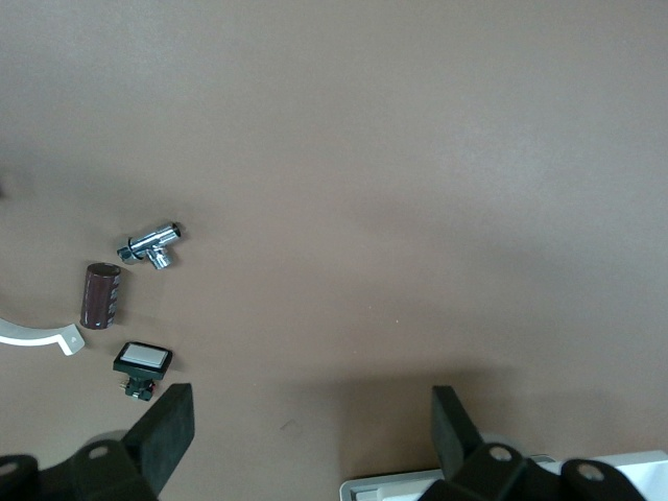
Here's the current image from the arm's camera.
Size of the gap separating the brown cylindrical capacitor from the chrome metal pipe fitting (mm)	13 mm
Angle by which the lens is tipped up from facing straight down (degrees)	18 degrees
